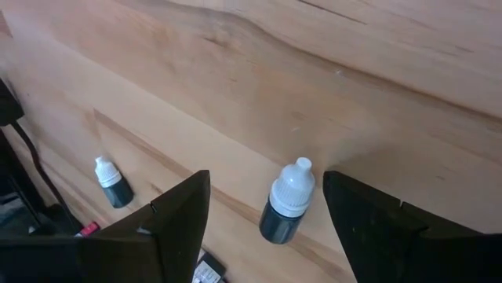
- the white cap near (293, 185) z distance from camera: 0.105 m
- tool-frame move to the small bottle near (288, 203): 0.006 m right / 0.007 m down / 0.004 m back
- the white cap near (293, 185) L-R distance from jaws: 0.008 m right
